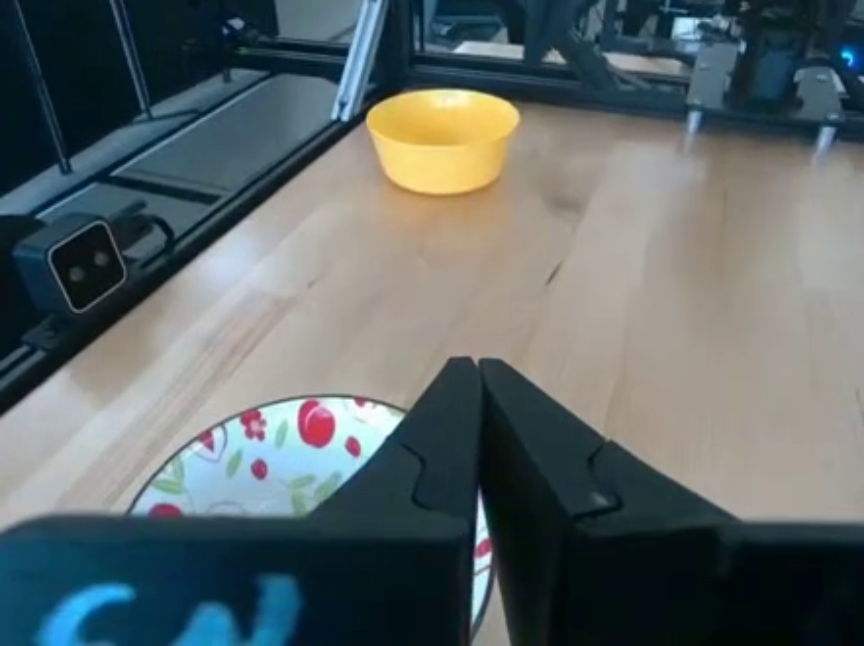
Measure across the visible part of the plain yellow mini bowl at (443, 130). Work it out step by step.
True span ~ 10.7 cm
Edges: (373, 142), (508, 142)
Span in the image = 508 - 373 = 135 px
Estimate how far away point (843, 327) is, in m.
0.368
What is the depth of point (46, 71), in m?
2.402
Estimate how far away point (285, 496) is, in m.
0.260
